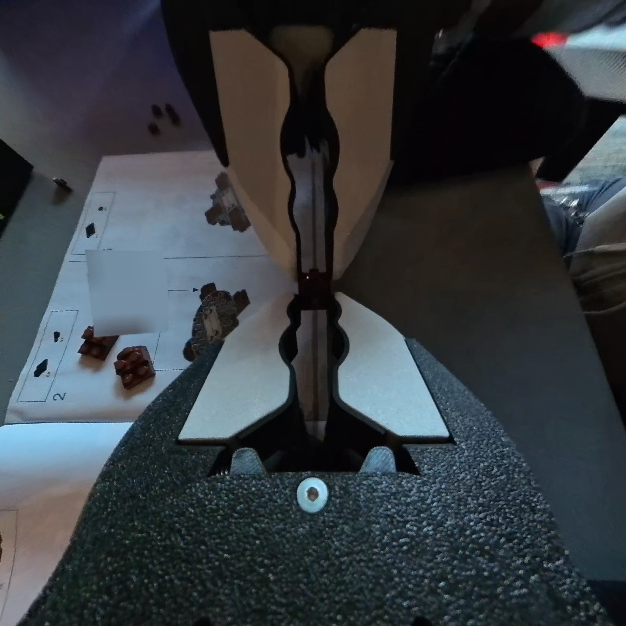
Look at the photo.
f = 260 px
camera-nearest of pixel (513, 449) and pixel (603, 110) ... pixel (513, 449)
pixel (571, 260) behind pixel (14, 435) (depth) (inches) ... 3.3
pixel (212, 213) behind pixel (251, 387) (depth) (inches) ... 4.3
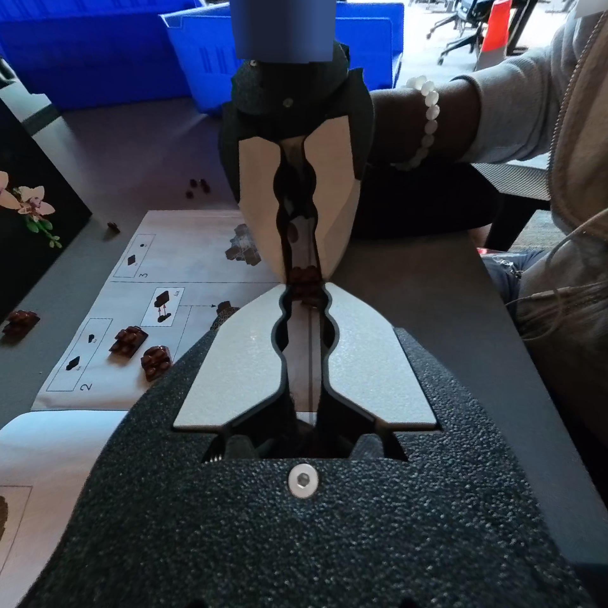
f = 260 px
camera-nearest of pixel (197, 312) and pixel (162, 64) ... pixel (197, 312)
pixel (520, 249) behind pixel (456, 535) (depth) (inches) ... 45.4
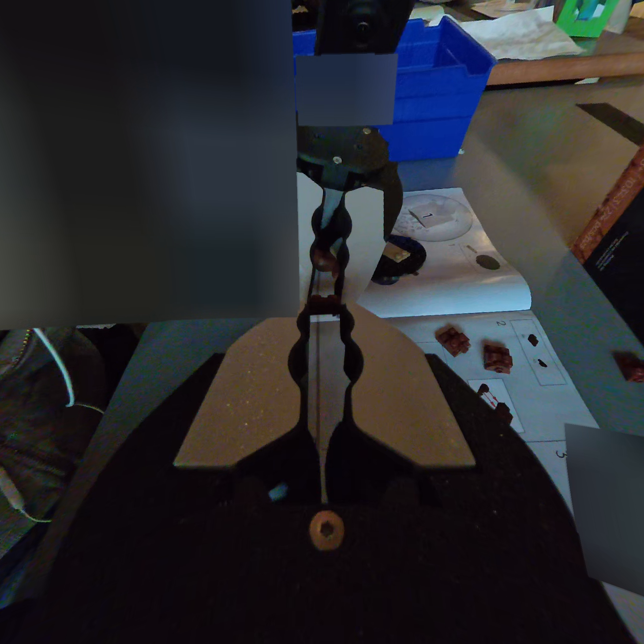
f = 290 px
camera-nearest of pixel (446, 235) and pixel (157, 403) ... pixel (157, 403)
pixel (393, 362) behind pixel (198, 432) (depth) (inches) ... 0.8
